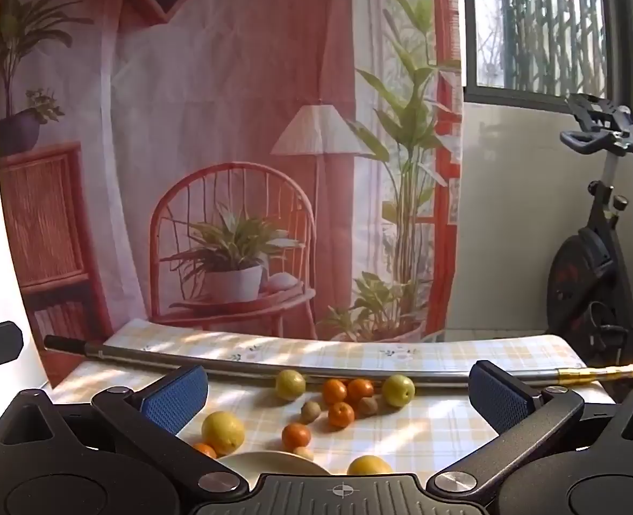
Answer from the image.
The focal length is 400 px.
The depth at the long metal pole seen at x=356, y=375 is 603 millimeters.
The exercise bike seen at x=599, y=260 has a depth from the camera of 1068 millimeters.
The direct distance between the printed cloth backdrop seen at x=228, y=110 and the exercise bike seen at x=599, y=260 works out to 1180 millimeters.
The printed cloth backdrop seen at x=228, y=110 appears at a camera distance of 842 millimeters.
Measured from the camera, the surface at x=594, y=114 sits behind the pale plate seen at x=271, y=462 by 621 millimeters.
The surface at x=612, y=195 lies at a distance from the yellow checked tablecloth seen at x=438, y=427 of about 1123 millimeters.
